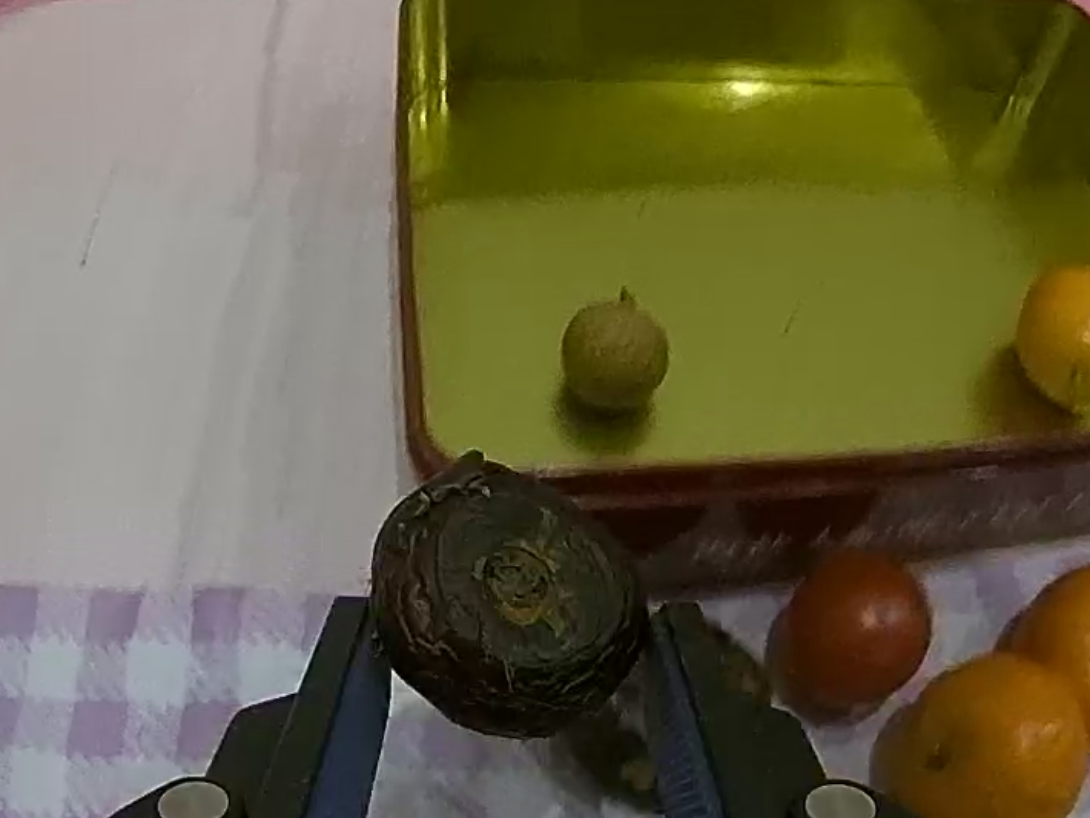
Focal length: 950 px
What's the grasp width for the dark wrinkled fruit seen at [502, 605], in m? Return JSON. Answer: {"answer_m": 0.035}
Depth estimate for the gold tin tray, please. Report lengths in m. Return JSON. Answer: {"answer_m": 0.282}
